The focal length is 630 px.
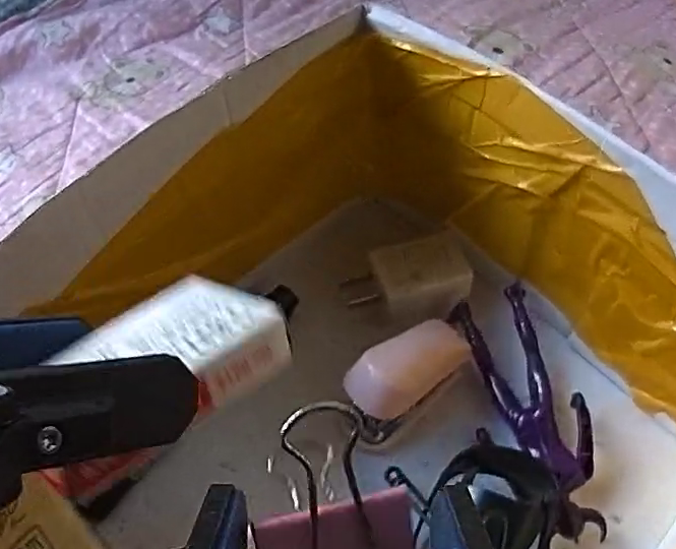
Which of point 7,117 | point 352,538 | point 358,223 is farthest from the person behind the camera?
point 7,117

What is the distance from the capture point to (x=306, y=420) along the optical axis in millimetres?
264

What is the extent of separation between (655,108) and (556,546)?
290 millimetres

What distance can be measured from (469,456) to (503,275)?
0.301 feet

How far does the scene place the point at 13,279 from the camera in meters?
0.19

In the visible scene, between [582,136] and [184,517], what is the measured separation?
0.21 meters

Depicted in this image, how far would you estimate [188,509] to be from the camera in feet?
0.80

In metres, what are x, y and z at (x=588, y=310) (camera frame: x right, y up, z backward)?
(0.107, -0.014, -0.254)

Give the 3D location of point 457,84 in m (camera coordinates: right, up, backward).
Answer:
(0.045, 0.072, -0.227)

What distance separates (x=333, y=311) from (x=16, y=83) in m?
0.32

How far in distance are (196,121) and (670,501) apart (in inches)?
9.66

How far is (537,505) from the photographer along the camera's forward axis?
213 millimetres

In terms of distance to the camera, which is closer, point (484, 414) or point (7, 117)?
point (484, 414)

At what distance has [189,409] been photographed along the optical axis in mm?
127

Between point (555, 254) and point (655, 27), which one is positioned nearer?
point (555, 254)

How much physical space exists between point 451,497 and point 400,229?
0.21 metres

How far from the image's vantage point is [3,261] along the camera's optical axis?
183 millimetres

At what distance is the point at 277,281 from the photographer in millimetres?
299

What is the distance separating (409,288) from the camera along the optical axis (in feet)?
0.90

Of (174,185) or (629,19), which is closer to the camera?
(174,185)

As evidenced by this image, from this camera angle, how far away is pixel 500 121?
0.22 m

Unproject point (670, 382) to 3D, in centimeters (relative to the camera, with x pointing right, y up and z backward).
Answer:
(13.9, -4.2, -23.2)

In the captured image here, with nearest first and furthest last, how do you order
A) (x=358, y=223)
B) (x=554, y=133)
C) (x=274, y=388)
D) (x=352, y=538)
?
(x=352, y=538) → (x=554, y=133) → (x=274, y=388) → (x=358, y=223)
